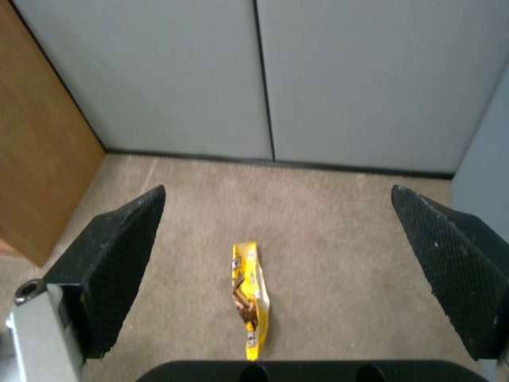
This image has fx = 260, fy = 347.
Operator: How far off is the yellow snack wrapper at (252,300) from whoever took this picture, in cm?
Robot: 52.3 cm
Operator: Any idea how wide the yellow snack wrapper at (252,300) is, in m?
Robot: 0.068 m
